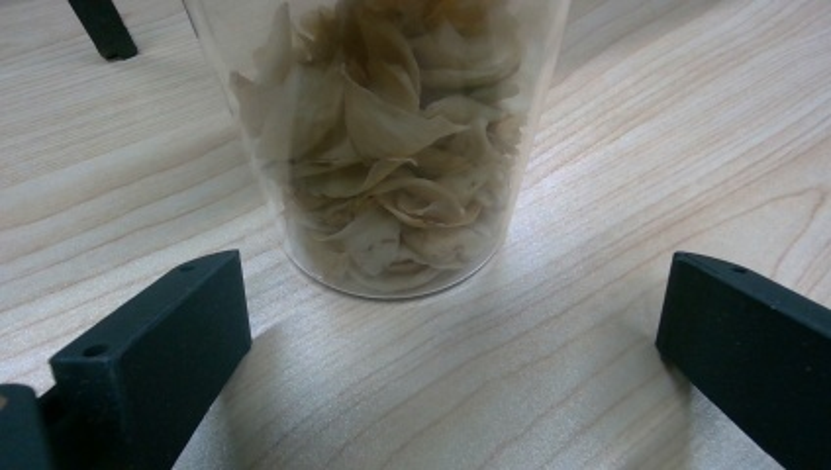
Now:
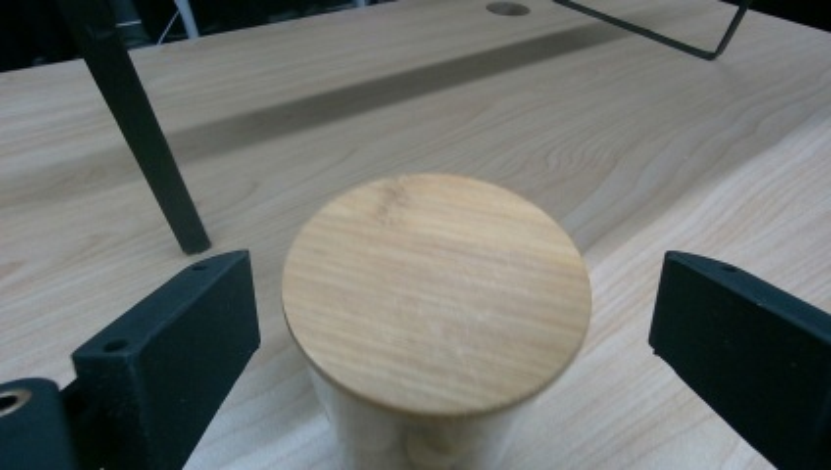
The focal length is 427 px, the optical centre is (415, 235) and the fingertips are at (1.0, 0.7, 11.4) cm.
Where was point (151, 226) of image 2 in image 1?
[65, 36]
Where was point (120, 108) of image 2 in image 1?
out of view
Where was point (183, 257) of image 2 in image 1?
[102, 64]
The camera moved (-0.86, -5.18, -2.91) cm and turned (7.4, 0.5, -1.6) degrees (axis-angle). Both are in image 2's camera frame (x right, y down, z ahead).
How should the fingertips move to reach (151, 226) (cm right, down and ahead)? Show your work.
Same point in image 1: (65, 36)
Lens distortion: small
Without the rotation = (65, 36) rotated by (-7.4, -0.5, 1.6) degrees = (81, 89)
Shift in y = 89 - 226 = -137 px
Pixels from centre = 89 - 235 = -146 px
Depth = (focal length × move down - pixels from centre × move ahead) / shift = (427 × (-5.18) - (-146) × (-2.91)) / (-137) = (-2211.86 - 424.86) / (-137) = -2636.72 / (-137) = 19.2 cm
Right of the camera = (x - centre x) × depth / focal length = (151 - 415) × 19.2 / 427 = -11.9 cm
Down from the camera = (y - centre y) × depth / focal length = (226 - 235) × 19.2 / 427 = -0.4 cm
From the fingertips = (right, down, depth) - fingertips = (-11.9, -0.4, 19.2) - (1.0, 0.7, 11.4) = (-12.9, -1.1, 7.8) cm
Between the fingers? no
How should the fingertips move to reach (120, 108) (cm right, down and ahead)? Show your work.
Same point in image 1: out of view, so can't triangulate
Estimated depth ≈ 13.2 cm
Right of the camera = (x - centre x) × depth / focal length = (120 - 415) × 13.2 / 427 = -9.1 cm
Down from the camera = (y - centre y) × depth / focal length = (108 - 235) × 13.2 / 427 = -3.9 cm
From the fingertips = (right, down, depth) - fingertips = (-9.1, -3.9, 13.2) - (1.0, 0.7, 11.4) = (-10.1, -4.6, 1.8) cm
Between the fingers? no
